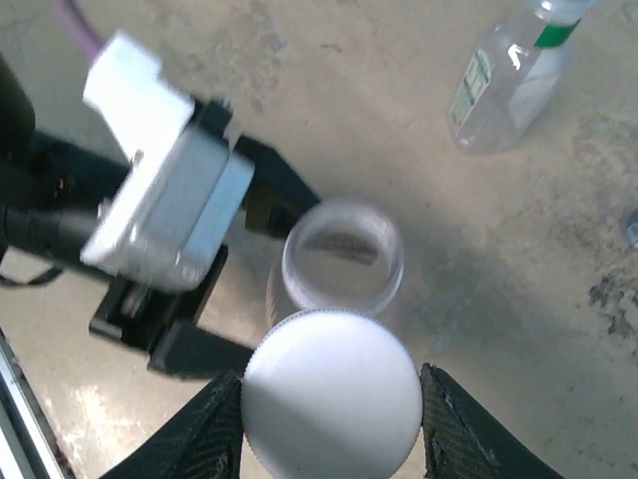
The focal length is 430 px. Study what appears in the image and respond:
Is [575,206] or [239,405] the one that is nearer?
[239,405]

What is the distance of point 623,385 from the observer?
31.0cm

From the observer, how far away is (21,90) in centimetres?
16.4

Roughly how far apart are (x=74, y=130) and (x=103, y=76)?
31.1 cm

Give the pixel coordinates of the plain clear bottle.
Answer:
(341, 253)

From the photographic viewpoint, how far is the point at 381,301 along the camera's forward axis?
0.127m

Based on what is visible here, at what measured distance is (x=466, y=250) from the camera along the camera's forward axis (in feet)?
1.145

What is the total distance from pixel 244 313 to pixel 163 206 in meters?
0.221

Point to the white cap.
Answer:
(333, 412)

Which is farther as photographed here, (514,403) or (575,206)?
(575,206)

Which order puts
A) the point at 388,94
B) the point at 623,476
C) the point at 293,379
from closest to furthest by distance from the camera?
the point at 293,379
the point at 623,476
the point at 388,94

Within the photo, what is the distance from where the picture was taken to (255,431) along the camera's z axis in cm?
9.0

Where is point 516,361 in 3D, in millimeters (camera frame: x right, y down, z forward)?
(148, 92, 316)

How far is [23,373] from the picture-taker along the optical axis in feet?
1.021

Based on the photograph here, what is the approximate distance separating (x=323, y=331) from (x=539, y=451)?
0.285m

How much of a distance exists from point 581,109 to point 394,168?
0.652 feet

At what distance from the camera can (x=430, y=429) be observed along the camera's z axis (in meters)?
0.087

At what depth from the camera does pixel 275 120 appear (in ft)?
1.292

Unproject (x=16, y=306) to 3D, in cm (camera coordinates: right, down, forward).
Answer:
(-23.1, 5.1, 32.6)
